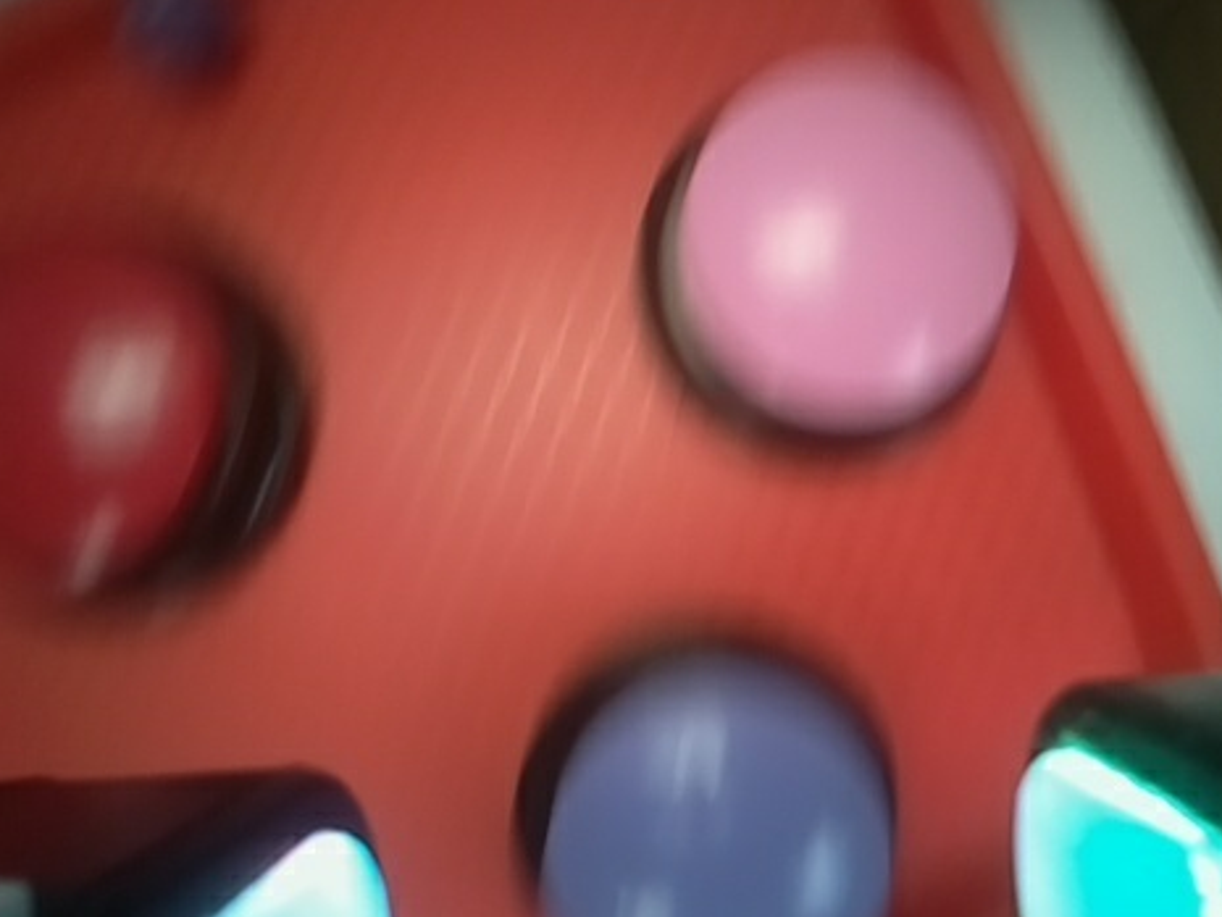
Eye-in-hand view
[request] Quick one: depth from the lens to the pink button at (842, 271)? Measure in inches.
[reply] 7.1in.
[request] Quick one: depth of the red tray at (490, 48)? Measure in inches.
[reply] 8.2in.
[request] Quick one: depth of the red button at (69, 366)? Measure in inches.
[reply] 6.5in.
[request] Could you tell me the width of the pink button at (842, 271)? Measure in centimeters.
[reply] Approximately 7.3cm.
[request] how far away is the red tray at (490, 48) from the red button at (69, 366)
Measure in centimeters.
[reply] That's roughly 12.0cm.
